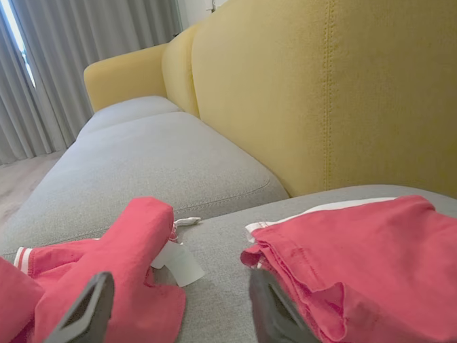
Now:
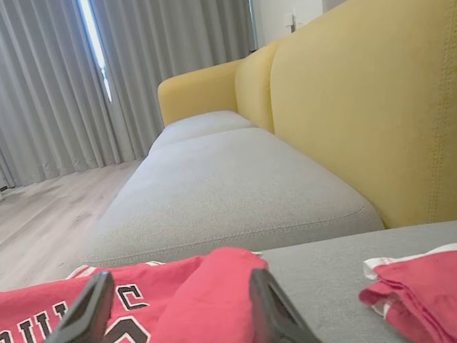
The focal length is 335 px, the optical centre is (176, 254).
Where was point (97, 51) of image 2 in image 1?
[16, 34]
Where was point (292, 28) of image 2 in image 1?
[212, 11]
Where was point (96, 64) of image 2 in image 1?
[15, 49]
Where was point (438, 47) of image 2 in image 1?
[319, 27]
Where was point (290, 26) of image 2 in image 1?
[210, 10]
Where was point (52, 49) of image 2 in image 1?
out of view
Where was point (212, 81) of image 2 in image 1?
[138, 66]
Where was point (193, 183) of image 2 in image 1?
[113, 168]
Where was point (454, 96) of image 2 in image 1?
[336, 72]
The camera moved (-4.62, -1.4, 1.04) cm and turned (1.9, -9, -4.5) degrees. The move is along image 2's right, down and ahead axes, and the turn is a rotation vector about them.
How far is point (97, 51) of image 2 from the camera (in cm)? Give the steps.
Same point in image 1: (16, 34)
Lens distortion: too large to triangulate
Depth ≈ 322.7 cm
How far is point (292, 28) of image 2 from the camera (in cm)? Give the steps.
Same point in image 1: (212, 11)
Lens distortion: small
Without the rotation = (212, 11) rotated by (-1.9, 9, 4.5) degrees = (284, 25)
Shift in x = 284 - 292 = -8 px, too small to triangulate
Depth ≈ 191.2 cm
